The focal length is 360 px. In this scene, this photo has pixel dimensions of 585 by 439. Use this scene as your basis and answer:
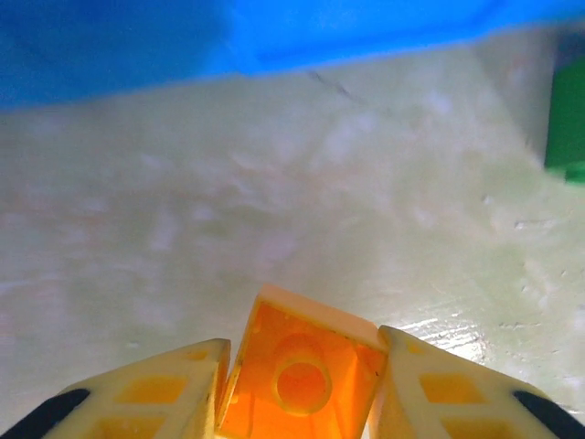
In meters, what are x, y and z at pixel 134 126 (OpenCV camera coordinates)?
(-0.054, -0.031, 0.121)

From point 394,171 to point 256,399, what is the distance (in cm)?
8.8

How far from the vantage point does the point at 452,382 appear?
0.072 metres

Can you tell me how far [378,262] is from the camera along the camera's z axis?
0.128 m

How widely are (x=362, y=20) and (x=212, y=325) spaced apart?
103mm

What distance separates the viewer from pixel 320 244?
0.127m

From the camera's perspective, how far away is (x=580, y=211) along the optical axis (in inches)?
5.33

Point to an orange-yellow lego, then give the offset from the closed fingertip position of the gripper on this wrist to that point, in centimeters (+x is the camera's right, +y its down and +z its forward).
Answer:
(306, 375), offset (0.2, 0.4, -1.8)

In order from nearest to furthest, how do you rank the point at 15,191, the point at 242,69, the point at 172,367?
1. the point at 172,367
2. the point at 242,69
3. the point at 15,191

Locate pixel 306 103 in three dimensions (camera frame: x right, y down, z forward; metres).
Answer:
(0.005, -0.041, 0.126)

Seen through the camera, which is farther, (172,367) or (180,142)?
(180,142)

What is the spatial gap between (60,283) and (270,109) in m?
0.092

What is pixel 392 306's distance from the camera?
0.129 m

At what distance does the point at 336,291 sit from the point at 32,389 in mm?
107

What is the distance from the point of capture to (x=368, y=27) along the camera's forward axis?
0.299 ft

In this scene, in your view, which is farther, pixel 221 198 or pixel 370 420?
pixel 221 198

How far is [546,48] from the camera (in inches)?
5.28

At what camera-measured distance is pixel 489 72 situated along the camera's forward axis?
0.132 meters
